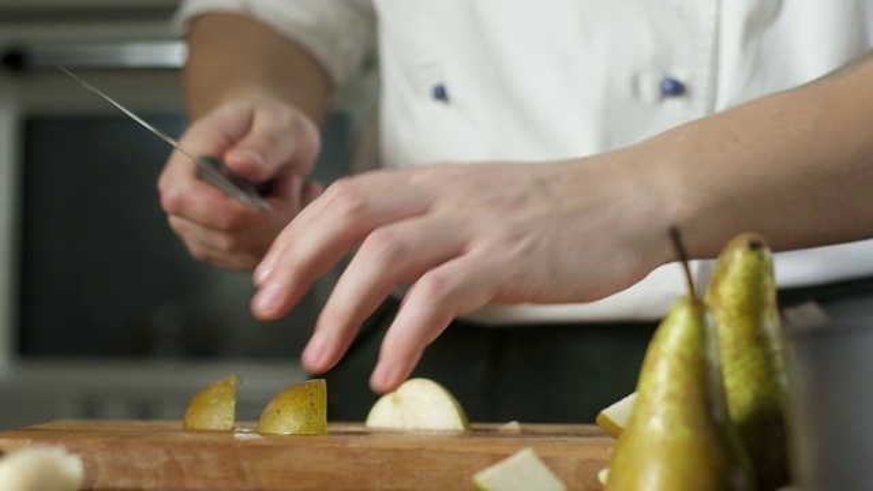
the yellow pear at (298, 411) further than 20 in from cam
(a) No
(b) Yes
(b) Yes

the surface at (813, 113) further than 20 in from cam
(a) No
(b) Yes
(b) Yes

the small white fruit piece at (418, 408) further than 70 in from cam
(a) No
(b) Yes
(a) No

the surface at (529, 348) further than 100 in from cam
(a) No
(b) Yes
(a) No

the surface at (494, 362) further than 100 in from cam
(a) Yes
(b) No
(b) No

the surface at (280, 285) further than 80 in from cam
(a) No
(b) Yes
(a) No

